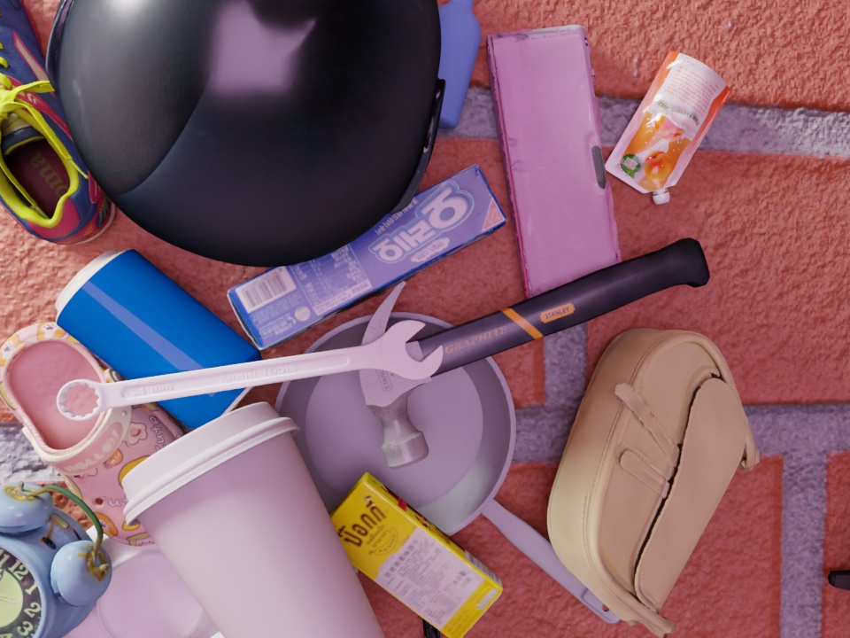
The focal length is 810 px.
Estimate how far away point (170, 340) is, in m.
0.593
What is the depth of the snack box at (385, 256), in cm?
67.2
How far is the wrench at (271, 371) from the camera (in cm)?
60.5
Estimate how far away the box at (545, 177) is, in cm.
70.9
